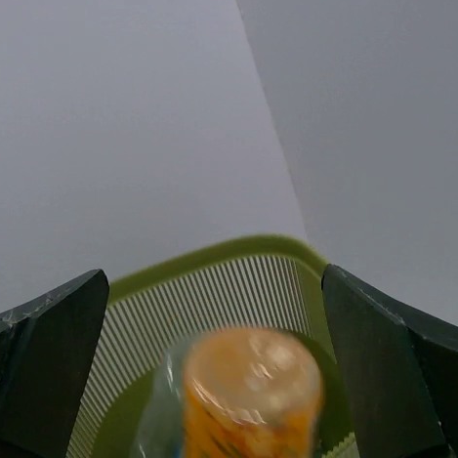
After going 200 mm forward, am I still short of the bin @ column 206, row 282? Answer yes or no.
No
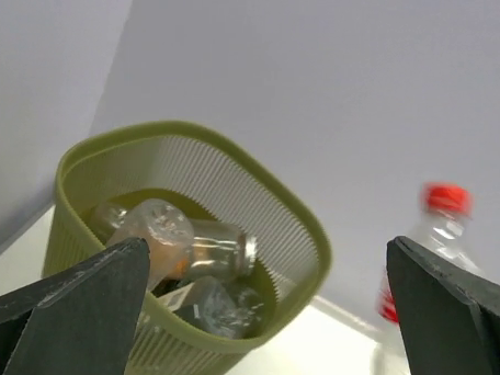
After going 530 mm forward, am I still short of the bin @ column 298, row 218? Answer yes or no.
No
